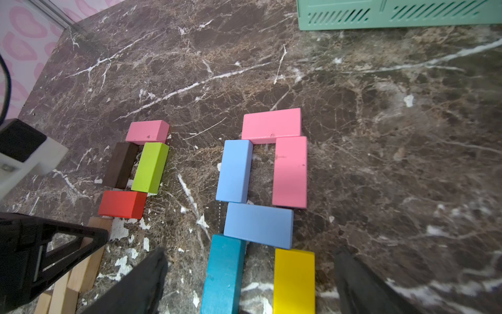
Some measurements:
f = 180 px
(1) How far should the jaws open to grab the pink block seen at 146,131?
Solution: The pink block seen at 146,131: about 3.1 centimeters.
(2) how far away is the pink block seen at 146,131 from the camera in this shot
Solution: It's 24.3 centimeters away.
